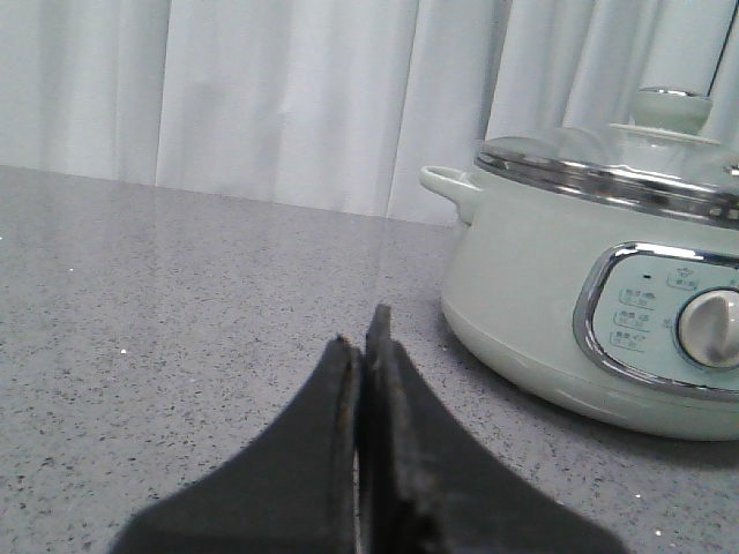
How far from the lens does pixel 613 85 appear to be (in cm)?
75.8

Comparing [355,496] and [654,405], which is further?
[654,405]

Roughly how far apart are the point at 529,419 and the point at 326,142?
523mm

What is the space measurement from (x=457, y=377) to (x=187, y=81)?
549mm

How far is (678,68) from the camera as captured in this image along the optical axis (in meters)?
0.737

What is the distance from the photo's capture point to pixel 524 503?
63 millimetres

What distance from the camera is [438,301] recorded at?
0.496 metres

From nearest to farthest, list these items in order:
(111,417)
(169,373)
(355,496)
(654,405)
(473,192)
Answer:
(355,496)
(111,417)
(654,405)
(169,373)
(473,192)

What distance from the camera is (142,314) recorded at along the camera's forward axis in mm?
391

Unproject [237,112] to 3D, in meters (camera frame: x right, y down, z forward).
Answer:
(-0.175, -0.182, 0.745)

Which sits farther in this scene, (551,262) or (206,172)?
(206,172)

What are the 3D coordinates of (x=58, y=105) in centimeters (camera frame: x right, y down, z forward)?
(-40.0, -18.7, 73.2)

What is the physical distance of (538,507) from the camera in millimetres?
63

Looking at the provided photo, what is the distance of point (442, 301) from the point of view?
0.402 meters

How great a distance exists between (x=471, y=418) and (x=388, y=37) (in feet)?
1.785

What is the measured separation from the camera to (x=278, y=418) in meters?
0.087

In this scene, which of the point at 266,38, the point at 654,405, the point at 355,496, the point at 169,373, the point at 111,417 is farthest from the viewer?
the point at 266,38

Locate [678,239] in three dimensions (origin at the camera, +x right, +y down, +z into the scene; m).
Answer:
(0.151, -0.006, 0.280)

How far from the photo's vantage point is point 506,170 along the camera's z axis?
34.1 cm

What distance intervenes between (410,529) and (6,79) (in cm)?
83.7

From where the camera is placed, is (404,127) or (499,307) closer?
(499,307)

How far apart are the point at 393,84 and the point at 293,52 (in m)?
0.133

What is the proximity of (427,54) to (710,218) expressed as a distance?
0.514m
